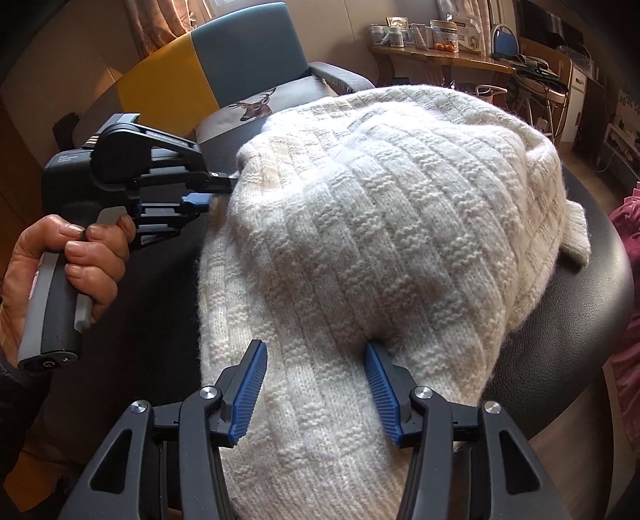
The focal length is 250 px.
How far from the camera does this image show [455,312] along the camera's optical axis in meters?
0.093

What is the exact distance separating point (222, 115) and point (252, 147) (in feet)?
2.105

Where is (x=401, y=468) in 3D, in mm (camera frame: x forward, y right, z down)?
(78, 37, 82)

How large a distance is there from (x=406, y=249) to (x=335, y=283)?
3.8 cm

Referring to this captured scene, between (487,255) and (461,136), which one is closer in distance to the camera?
(487,255)

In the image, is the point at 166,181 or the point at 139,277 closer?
the point at 166,181

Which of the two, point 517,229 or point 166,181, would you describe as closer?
point 517,229

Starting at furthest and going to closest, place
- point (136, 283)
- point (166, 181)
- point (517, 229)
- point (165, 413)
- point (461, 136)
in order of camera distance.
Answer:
point (136, 283)
point (166, 181)
point (461, 136)
point (517, 229)
point (165, 413)

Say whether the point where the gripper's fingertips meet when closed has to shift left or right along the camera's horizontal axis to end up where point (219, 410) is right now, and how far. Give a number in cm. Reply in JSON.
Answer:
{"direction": "left", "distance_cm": 3.5}

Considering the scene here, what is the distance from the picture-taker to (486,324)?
8.7 centimetres

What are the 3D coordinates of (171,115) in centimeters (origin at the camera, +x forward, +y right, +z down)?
(68.2, -56.8, -63.9)

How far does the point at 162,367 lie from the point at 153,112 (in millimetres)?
1021

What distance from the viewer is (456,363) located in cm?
8.9

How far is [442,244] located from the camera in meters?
0.098

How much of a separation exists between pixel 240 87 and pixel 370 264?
95.1cm

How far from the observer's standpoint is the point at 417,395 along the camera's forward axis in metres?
0.075

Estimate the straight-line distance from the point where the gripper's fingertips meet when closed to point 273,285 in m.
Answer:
0.044

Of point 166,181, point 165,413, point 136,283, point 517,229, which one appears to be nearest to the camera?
point 165,413

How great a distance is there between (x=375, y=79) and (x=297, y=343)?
135.0 cm

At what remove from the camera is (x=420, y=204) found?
0.106 meters

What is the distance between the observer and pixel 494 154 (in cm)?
9.9

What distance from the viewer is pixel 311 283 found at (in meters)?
0.130

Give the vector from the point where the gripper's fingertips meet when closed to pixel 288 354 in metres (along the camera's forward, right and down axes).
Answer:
(-0.001, -0.016, 0.004)

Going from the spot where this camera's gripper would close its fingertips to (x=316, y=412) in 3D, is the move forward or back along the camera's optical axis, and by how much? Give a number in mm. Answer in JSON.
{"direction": "back", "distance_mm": 25}

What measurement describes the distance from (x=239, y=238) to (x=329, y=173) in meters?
0.077

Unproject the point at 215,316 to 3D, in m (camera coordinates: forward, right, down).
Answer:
(0.156, -0.068, 0.025)

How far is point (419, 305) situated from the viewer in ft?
0.338
